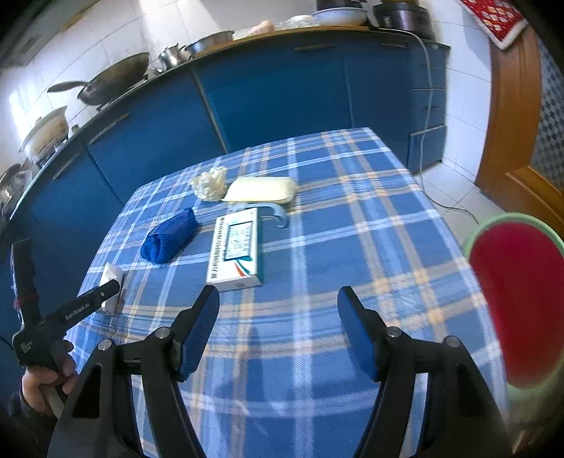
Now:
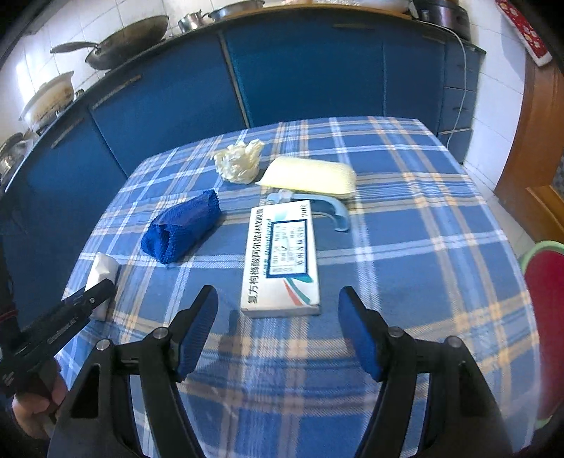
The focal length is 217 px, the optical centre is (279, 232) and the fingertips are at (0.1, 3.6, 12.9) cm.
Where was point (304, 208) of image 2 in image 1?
[252, 213]
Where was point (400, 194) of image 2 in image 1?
[335, 194]
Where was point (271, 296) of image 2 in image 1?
[226, 272]
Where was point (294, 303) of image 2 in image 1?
[240, 275]
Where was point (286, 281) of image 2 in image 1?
[235, 262]
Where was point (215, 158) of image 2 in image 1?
[192, 184]
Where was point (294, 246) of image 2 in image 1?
[243, 239]
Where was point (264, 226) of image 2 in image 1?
[224, 228]
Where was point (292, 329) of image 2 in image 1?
[243, 297]
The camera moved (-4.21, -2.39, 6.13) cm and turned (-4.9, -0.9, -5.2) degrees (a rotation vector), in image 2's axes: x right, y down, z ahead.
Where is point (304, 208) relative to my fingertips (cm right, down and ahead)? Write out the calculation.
In image 1: (252, 213)
Lens distortion: small
Without the rotation = (252, 213) rotated by (4.9, 0.9, 5.2) degrees = (258, 192)
Disparity in x = 258 - 304 = -46 px
Pixels from centre = 258 - 279 = -21 px
Depth = (focal length * move right - pixels from centre * move ahead) / disparity = (217 * (-4.21) - (-21) * 6.13) / (-46) = (-913.57 - (-128.73)) / (-46) = -784.84 / (-46) = 17.1 cm
Right of the camera = (x - centre x) * depth / focal length = (304 - 279) * 17.1 / 217 = 2.0 cm
Down from the camera = (y - centre y) * depth / focal length = (208 - 232) * 17.1 / 217 = -1.9 cm
Offset = (right, down, depth) - fingertips = (2.0, -1.9, 17.1) - (0.1, 3.6, 12.9) = (1.9, -5.5, 4.2) cm
Between the fingers? no
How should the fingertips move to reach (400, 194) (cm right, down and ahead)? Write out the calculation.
In image 1: (335, 194)
Lens distortion: too large to triangulate
Depth ~ 18.3 cm
Right of the camera ~ 11.6 cm
Down from the camera ~ -3.7 cm
Offset = (right, down, depth) - fingertips = (11.6, -3.7, 18.3) - (0.1, 3.6, 12.9) = (11.5, -7.3, 5.4) cm
Between the fingers? no
